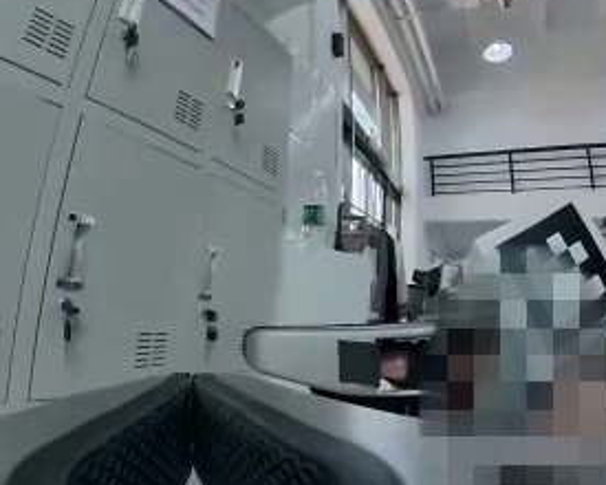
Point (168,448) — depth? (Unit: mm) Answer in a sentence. As far as I can tell, point (168,448) is 87mm from the camera.
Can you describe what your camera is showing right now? I see a room with a bank of pale metal lockers on the left, tall windows behind them, a black railing up on the right, and a pixelated area at the lower right.
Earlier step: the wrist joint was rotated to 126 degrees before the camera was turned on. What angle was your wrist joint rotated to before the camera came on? It was rotated to 126 degrees.
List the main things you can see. Lockers, handles, keys, windows, a black railing, a ceiling light.
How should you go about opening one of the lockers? Make sure it's unlocked, then grip its handle and pull gently without knocking the key in the lock.
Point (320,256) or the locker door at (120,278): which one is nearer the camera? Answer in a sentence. The nearer to the camera, of point (320,256) and the locker door at (120,278), is the locker door at (120,278).
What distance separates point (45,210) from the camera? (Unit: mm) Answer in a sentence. As far as I can tell, point (45,210) is 335mm from the camera.
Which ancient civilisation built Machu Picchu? Machu Picchu was built by the Inca.
